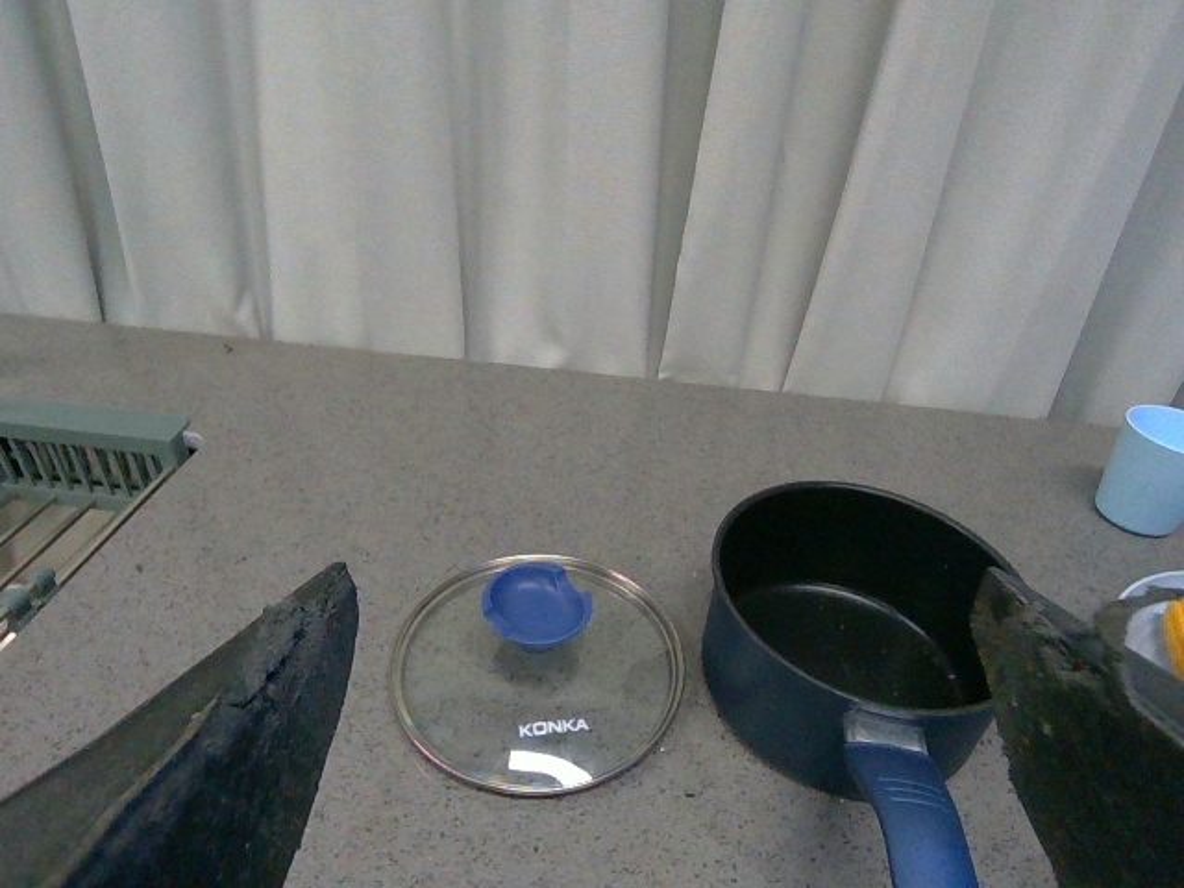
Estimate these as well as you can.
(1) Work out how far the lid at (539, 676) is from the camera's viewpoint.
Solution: Its depth is about 42.0 centimeters.
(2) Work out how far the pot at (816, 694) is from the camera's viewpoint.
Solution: Its depth is about 32.5 centimeters.
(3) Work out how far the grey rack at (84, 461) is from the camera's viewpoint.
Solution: Its depth is about 62.3 centimeters.
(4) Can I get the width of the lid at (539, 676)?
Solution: 16.6 centimeters, roughly.
